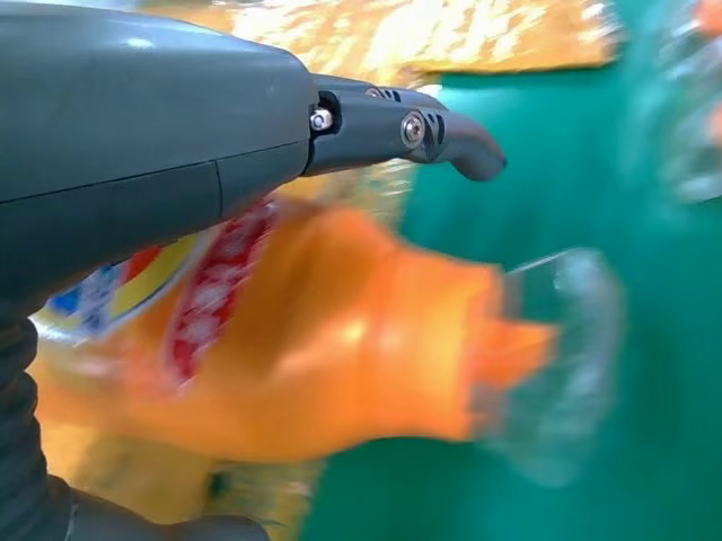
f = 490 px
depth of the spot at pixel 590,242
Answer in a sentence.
It's roughly 213 millimeters from the lens.
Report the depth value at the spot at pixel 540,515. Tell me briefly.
Looks like 143 millimeters.
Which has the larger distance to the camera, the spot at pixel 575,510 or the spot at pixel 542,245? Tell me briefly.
the spot at pixel 542,245
